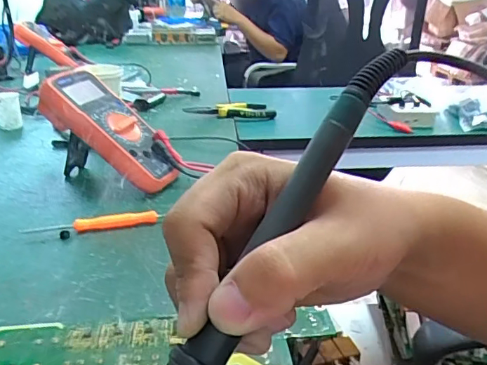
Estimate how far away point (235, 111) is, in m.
0.839
